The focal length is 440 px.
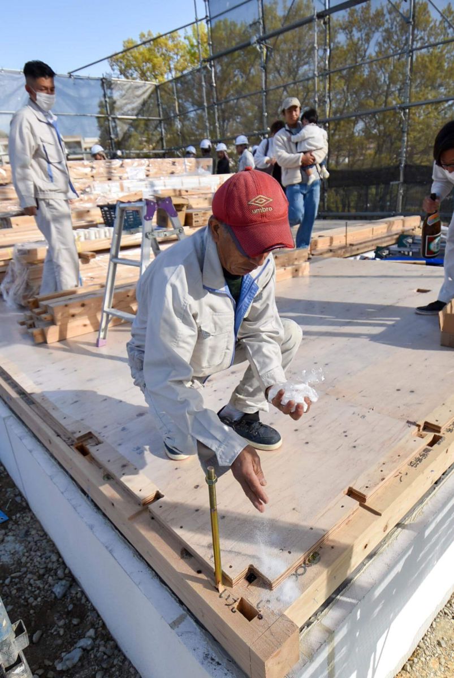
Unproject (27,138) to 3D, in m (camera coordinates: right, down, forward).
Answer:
(-1.67, -1.69, 3.71)

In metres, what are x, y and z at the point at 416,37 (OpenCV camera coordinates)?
(4.37, -6.97, 10.18)

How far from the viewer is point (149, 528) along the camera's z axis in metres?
1.65

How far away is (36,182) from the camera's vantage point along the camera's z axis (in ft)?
12.7

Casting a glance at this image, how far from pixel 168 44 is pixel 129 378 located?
3240 centimetres

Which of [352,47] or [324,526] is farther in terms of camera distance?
[352,47]

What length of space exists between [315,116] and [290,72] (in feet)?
28.1

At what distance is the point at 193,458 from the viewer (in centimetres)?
203

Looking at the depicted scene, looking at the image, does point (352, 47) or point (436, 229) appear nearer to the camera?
point (436, 229)

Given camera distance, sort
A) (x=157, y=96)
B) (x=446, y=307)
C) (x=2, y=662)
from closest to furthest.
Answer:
1. (x=2, y=662)
2. (x=446, y=307)
3. (x=157, y=96)

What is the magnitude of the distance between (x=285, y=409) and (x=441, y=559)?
4.10 ft

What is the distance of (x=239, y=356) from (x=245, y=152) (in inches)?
280

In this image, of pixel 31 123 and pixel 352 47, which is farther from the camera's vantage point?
pixel 352 47

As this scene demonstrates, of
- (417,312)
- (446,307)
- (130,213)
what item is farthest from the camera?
(130,213)

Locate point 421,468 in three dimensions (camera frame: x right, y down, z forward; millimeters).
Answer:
(805, 535, 1826)

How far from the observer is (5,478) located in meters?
3.08

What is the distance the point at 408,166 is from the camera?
10922mm

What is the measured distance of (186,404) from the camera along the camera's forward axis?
1.42 meters

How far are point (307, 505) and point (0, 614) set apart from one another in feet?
3.44

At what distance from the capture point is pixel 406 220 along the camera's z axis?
778 centimetres

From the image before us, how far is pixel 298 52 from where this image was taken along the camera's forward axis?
40.2ft

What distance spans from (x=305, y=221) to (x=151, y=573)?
487 cm

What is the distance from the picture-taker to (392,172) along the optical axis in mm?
11273
